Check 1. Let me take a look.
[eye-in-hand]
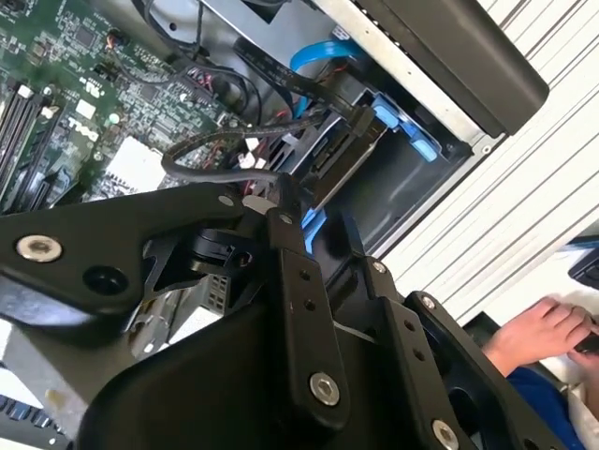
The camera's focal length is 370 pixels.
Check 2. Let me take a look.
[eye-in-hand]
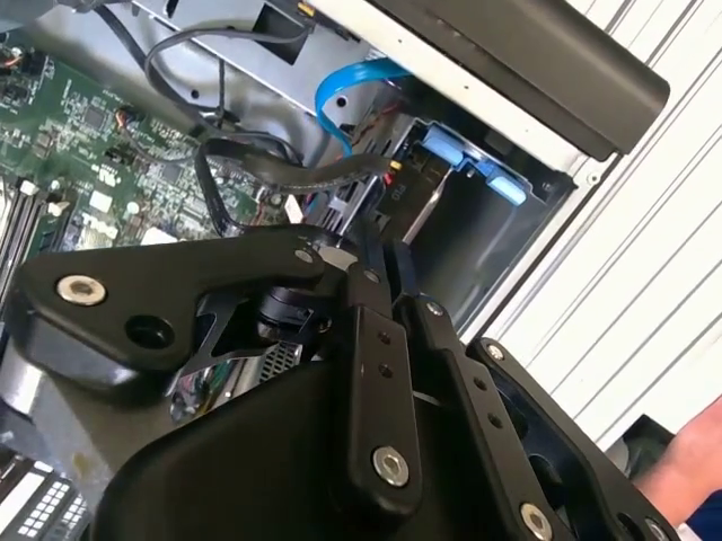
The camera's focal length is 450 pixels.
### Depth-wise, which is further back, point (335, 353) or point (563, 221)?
point (563, 221)

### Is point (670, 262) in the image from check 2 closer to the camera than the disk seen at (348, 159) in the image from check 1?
nope

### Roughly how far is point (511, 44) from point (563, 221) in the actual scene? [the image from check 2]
7.1 centimetres

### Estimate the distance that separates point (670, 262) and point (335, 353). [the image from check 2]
37.2 centimetres

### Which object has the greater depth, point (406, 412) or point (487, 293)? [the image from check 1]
point (487, 293)

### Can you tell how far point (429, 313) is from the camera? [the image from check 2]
12.4 centimetres

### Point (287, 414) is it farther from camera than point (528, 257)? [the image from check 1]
nope

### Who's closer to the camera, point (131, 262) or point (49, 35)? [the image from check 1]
point (131, 262)

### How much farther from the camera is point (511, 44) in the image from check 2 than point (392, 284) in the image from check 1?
3.5 centimetres

